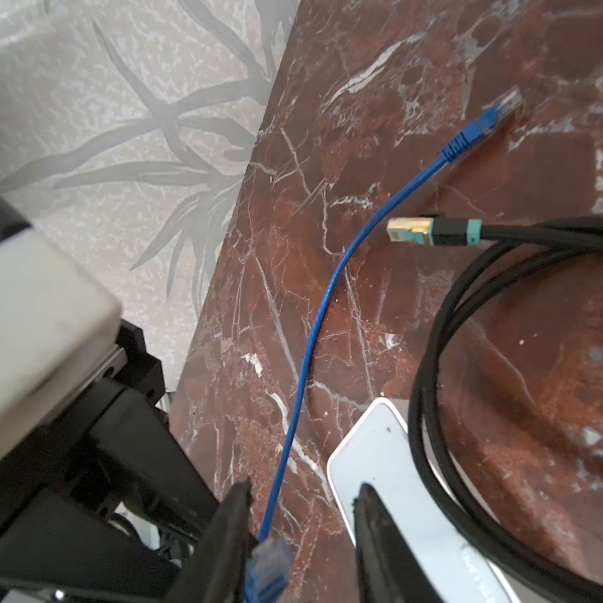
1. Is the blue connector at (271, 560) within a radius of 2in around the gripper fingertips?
Yes.
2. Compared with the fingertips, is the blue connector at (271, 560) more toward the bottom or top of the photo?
Bottom.
